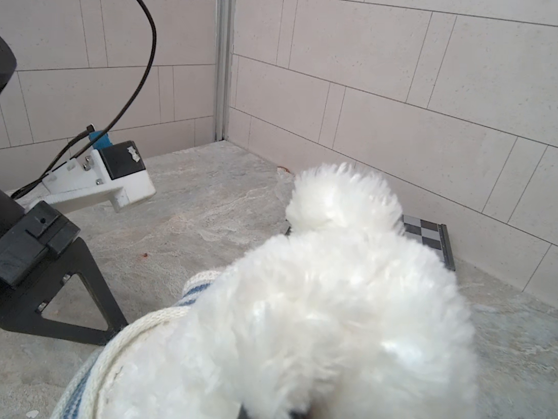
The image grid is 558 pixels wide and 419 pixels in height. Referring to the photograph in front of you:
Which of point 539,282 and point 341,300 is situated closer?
point 341,300

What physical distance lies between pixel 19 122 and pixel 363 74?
25.30 inches

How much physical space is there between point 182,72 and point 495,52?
0.624 m

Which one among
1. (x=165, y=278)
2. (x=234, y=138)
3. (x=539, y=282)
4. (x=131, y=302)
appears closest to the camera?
(x=131, y=302)

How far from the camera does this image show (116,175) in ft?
0.875

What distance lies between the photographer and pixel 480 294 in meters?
0.521

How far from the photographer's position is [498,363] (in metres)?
0.422

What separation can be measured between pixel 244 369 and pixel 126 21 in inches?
30.38

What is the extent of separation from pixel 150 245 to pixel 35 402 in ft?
0.767

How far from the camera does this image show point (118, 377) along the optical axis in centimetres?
12.4

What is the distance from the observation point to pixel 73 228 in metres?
0.220

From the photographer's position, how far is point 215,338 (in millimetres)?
101

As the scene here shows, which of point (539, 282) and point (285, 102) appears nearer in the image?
point (539, 282)

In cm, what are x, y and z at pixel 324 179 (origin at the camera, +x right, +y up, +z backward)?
(1.7, 1.1, -14.0)

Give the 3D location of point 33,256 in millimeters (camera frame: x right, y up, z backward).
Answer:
(-149, -27, -201)

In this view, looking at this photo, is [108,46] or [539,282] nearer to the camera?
[539,282]

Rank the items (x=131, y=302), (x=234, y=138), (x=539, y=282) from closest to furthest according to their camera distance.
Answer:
(x=131, y=302), (x=539, y=282), (x=234, y=138)

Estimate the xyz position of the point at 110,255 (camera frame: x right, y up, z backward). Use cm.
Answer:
(-23.9, -6.1, -47.3)

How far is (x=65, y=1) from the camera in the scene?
0.599 meters

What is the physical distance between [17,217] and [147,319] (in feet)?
0.468

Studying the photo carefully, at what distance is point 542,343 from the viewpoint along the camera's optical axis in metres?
0.458

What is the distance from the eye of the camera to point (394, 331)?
94 millimetres

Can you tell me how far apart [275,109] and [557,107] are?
51.6cm
